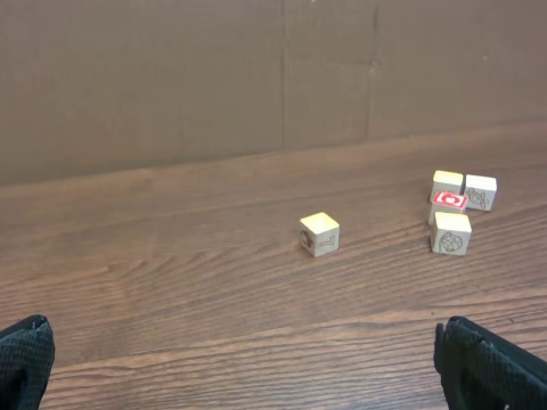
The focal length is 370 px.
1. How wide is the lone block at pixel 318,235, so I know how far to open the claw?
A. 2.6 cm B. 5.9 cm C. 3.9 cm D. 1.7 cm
C. 3.9 cm
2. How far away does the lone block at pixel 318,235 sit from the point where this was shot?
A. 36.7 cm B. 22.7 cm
A. 36.7 cm
